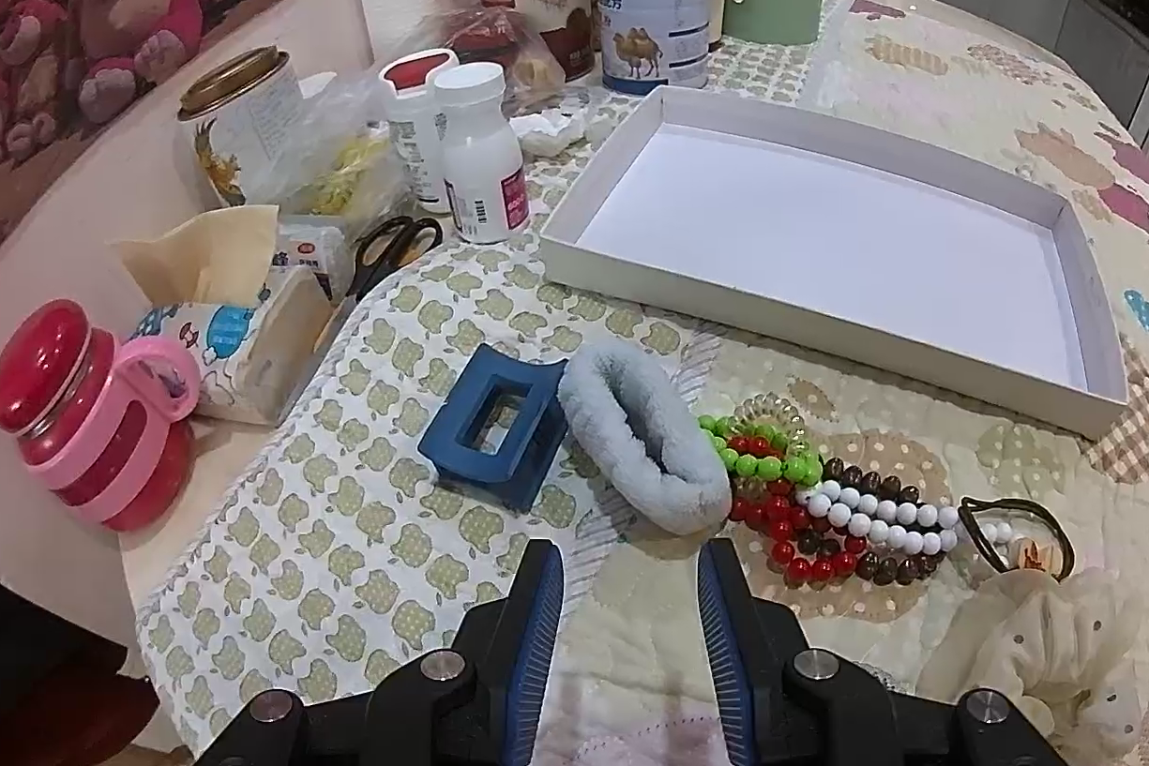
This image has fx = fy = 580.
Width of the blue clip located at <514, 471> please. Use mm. 54
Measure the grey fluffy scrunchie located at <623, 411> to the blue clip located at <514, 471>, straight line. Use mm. 53
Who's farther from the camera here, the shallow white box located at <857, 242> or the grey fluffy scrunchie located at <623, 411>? shallow white box
